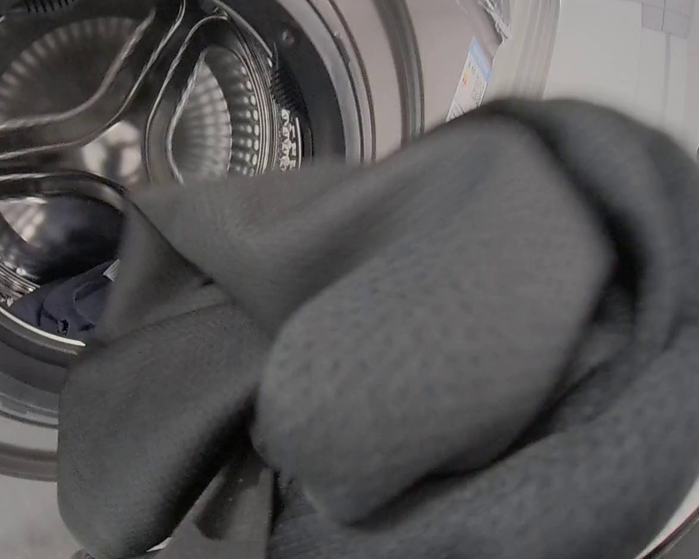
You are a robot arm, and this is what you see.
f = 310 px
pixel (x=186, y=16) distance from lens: 0.294 meters
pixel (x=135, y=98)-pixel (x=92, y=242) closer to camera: pixel (x=135, y=98)
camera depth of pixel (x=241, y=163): 0.479 meters
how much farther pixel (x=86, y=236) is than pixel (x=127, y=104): 0.050 meters
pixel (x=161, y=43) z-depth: 0.286 meters
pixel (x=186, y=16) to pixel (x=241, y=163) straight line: 0.248 meters
